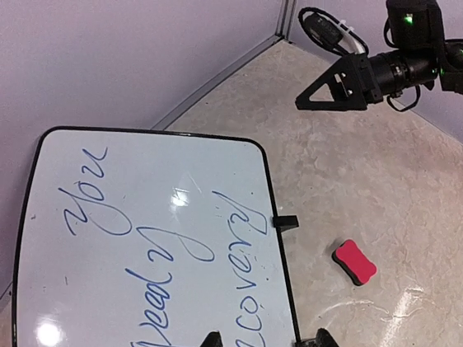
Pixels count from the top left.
Prompt: After mirroring the image left-to-right, on which side of the gripper, right or left, would the eraser sit?
[A] right
[B] left
Response: [B] left

Prompt: To move the whiteboard at (x=151, y=250) farther from the frame's centre, would a left or right pan of the camera help?
[A] right
[B] left
Response: [A] right

